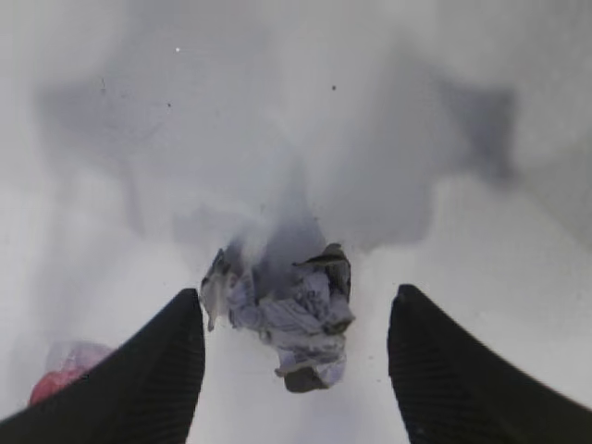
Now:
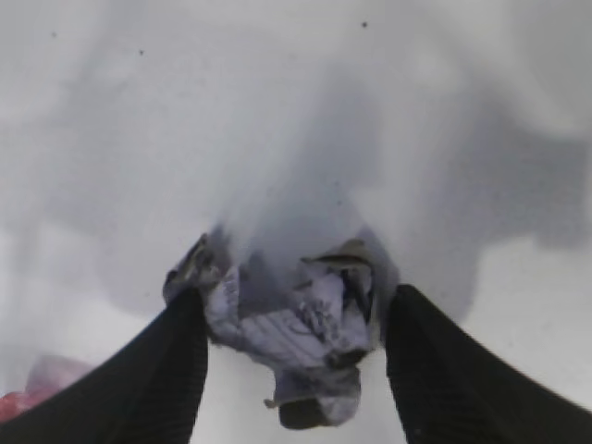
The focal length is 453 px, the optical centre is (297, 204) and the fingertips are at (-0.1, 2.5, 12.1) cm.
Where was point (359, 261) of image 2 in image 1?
[338, 258]
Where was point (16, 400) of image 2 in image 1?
[53, 379]
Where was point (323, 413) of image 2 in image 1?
[319, 378]
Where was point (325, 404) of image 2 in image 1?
[320, 371]
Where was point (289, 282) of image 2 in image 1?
[287, 280]
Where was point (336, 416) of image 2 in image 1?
[329, 380]
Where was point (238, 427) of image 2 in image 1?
[248, 396]
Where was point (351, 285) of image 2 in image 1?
[333, 279]
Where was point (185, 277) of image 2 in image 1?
[212, 281]
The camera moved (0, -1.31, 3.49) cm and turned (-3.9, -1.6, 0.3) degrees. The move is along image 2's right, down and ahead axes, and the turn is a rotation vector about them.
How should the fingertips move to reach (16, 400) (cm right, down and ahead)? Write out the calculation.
In image 1: (53, 379)
Lens distortion: small
Corrected for the turn = (53, 379) rotated by (3.9, 1.6, -0.3) degrees = (75, 343)
Disparity in x = 75 − 16 = 59 px
Pixels from centre = 75 − 297 = -222 px
Depth = (focal length × move right − pixels from centre × move ahead) / disparity = (453 × 0 − (-222) × 3.49) / 59 = (0 − (-774.78)) / 59 = 774.78 / 59 = 13.1 cm
Right of the camera = (x − centre x) × depth / focal length = (16 − 297) × 13.1 / 453 = -8.1 cm
Down from the camera = (y − centre y) × depth / focal length = (400 − 204) × 13.1 / 453 = 5.7 cm
From the fingertips = (right, down, depth) − fingertips = (-8.1, 5.7, 13.1) − (-0.1, 2.5, 12.1) = (-8.0, 3.2, 1.0) cm
Between the fingers? no
